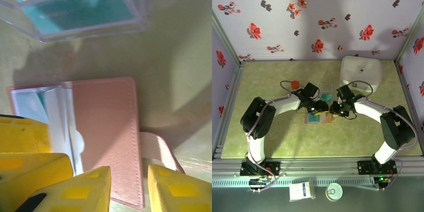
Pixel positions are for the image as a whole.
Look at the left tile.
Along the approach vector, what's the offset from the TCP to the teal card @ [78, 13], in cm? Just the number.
7.5
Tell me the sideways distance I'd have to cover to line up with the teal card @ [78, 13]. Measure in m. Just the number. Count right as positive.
-0.037
